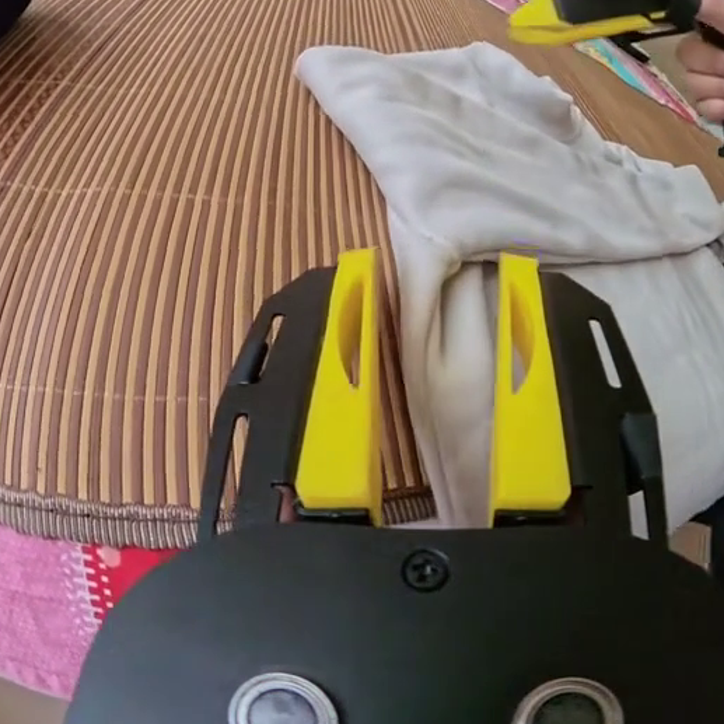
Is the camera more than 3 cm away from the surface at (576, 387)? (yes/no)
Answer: Yes.
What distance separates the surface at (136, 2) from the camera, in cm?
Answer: 24.0 cm.
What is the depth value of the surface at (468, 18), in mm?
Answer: 465 mm.
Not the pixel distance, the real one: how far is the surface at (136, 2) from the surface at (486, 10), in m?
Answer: 0.650 m.
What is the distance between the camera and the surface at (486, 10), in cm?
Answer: 53.1 cm.
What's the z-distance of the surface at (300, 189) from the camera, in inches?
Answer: 8.5 in.
